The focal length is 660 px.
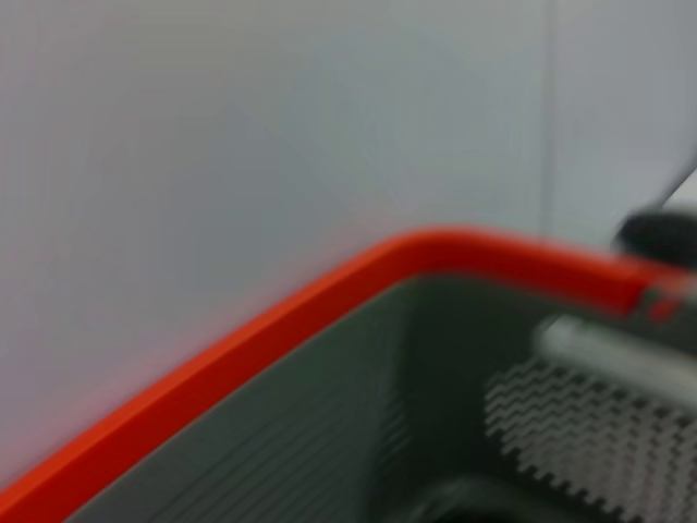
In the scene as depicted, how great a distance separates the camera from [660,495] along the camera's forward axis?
0.35m

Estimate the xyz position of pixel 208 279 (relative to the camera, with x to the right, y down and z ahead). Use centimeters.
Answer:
(-5.6, 0.6, 27.9)

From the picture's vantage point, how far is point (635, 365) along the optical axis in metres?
0.32

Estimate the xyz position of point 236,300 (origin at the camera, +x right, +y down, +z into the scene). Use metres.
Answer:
(-0.046, 0.015, 0.293)

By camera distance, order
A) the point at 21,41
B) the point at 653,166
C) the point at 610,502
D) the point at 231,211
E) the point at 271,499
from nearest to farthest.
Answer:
the point at 21,41
the point at 231,211
the point at 271,499
the point at 610,502
the point at 653,166

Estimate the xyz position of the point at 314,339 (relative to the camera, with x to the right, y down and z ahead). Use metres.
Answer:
(-0.013, 0.035, 0.317)

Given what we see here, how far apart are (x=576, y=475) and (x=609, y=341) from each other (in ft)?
0.34

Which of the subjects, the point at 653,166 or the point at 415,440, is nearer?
the point at 415,440

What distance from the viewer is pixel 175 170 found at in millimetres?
252

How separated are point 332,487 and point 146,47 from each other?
24.8 cm

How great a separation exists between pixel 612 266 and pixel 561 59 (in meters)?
0.19

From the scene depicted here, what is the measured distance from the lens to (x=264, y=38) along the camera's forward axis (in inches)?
10.35

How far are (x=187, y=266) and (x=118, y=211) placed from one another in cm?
3.9

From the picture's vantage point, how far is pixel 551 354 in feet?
1.16

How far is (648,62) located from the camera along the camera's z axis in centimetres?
55.2

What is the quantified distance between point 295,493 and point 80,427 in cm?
12.9

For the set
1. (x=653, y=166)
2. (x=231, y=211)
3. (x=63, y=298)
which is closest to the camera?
(x=63, y=298)

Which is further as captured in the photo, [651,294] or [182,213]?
[651,294]

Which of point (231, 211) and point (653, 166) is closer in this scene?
point (231, 211)

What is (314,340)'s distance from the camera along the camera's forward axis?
317 millimetres

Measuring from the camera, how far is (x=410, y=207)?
366 millimetres

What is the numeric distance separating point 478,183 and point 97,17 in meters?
0.26

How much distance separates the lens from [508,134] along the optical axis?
0.42 m
